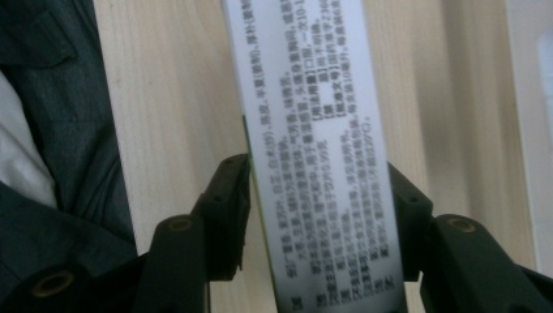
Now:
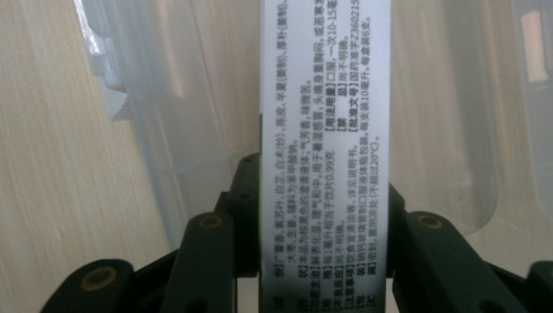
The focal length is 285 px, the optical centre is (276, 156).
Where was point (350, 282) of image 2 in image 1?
moved
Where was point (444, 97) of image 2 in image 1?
out of view
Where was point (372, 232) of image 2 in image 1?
moved
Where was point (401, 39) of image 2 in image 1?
out of view
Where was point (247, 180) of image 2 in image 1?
on the gripper
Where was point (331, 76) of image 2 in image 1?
moved
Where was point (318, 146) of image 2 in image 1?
moved
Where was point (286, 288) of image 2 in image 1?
moved
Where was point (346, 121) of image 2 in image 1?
moved
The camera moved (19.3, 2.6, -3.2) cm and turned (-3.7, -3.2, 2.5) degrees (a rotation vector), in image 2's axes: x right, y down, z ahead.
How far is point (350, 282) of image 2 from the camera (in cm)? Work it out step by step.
Same point in image 1: it moved, so can't triangulate
Estimated depth ≈ 6.9 cm
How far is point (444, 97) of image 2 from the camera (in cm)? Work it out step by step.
Same point in image 1: out of view, so can't triangulate
Estimated depth ≈ 18.8 cm
